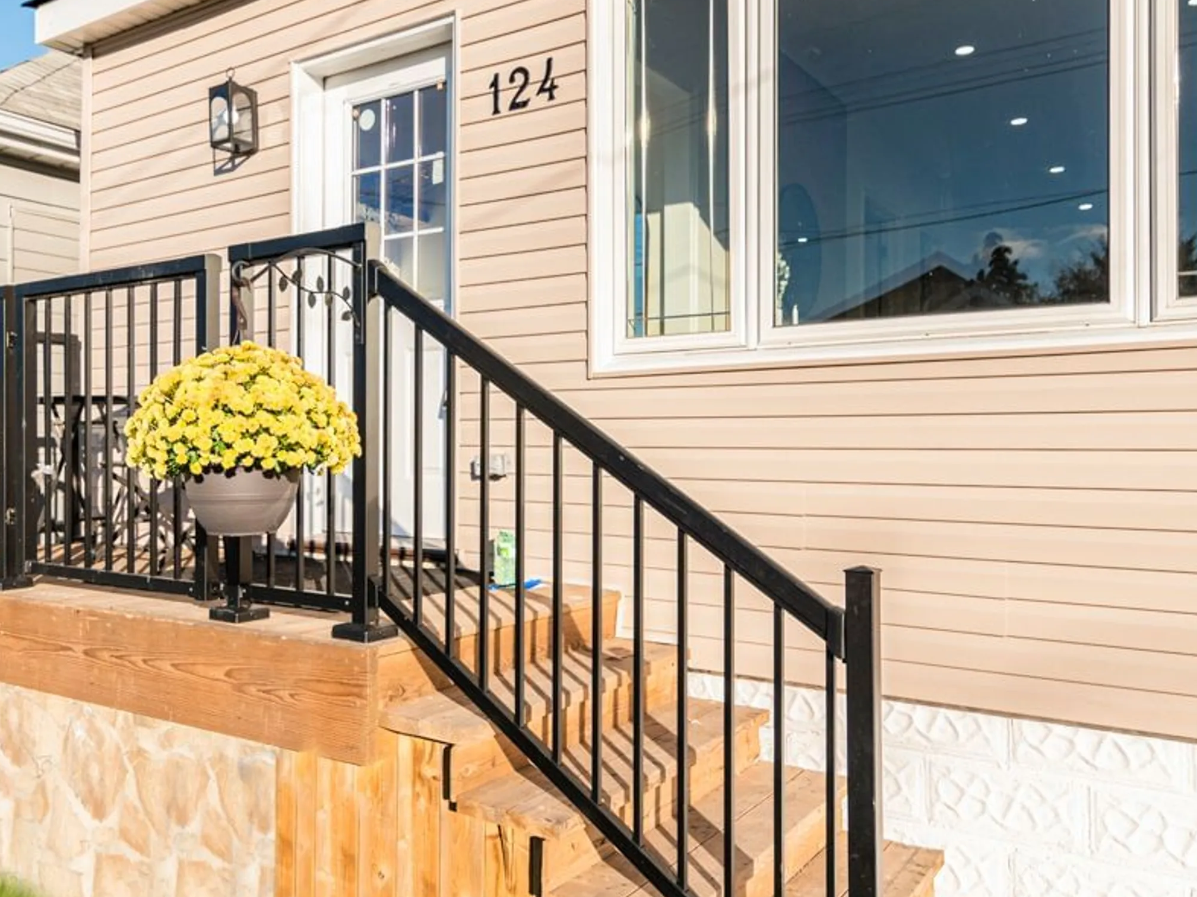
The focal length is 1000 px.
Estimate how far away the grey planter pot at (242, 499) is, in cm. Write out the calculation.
Edges: (184, 488), (299, 488)
Actual span ≈ 30.1 cm
Span in the image = 299 − 184 = 115 px
Distance from the camera = focal length × actual span ÷ span in the image = 1000 × 30.1 ÷ 115 = 261.7 cm
